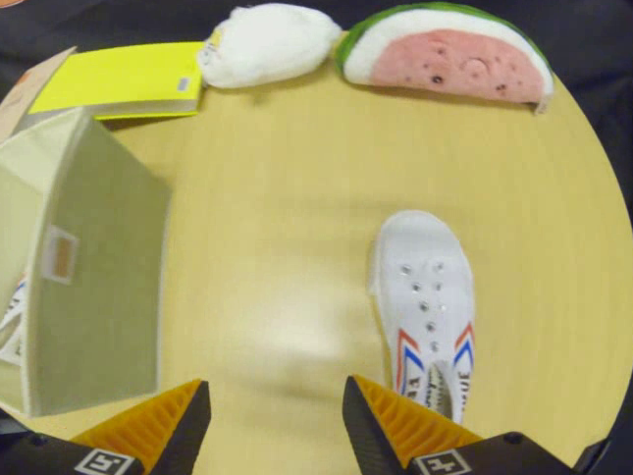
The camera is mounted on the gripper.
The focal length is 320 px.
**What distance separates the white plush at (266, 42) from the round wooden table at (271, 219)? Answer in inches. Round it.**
Roughly 10 in.

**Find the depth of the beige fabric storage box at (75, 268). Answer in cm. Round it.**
18 cm from the camera.

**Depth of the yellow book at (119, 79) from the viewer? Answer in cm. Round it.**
33 cm.

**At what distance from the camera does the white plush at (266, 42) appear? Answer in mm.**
Its depth is about 310 mm.

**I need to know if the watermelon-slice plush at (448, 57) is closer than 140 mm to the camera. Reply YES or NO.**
NO.

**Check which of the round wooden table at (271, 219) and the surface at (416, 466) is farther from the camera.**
It's the round wooden table at (271, 219).

